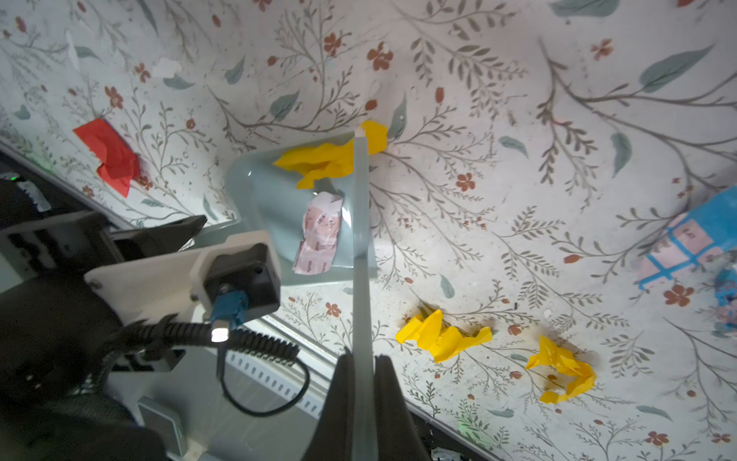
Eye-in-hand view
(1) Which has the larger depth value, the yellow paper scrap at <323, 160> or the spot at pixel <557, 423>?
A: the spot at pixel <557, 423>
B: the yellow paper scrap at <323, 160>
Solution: A
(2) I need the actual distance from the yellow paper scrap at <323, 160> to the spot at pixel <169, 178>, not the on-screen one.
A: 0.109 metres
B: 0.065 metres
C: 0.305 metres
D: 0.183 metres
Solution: D
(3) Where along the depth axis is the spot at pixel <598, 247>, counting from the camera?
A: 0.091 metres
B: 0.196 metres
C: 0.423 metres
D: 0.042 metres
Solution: B
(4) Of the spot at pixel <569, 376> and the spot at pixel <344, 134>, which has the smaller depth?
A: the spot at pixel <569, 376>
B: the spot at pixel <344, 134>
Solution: B
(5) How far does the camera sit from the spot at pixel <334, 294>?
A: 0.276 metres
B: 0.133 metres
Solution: A
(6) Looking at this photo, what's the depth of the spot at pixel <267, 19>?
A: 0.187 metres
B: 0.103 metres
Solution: A
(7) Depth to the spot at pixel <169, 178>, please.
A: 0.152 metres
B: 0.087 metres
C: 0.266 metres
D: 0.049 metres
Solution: C
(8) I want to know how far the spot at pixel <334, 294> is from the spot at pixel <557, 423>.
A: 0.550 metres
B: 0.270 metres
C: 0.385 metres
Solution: B
